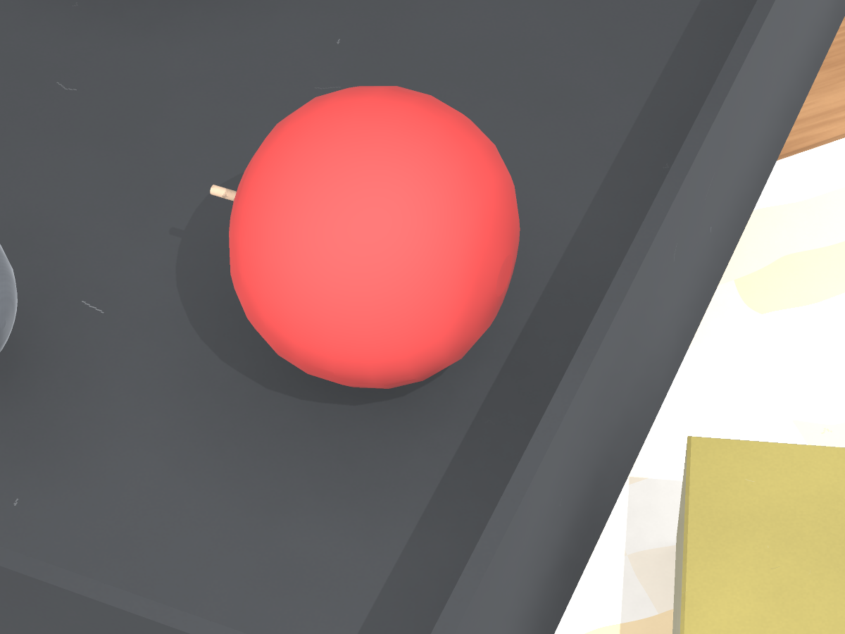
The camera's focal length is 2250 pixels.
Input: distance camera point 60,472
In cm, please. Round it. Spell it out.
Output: fifty-four centimetres
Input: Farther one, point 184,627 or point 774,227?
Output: point 774,227
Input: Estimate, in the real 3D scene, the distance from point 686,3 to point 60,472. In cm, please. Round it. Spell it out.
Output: twenty-four centimetres
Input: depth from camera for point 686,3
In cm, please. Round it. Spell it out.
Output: sixty-five centimetres
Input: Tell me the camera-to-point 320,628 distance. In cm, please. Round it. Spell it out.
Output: fifty centimetres
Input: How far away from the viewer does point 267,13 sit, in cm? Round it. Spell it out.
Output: sixty-five centimetres
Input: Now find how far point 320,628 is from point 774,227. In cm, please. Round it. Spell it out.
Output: seventeen centimetres
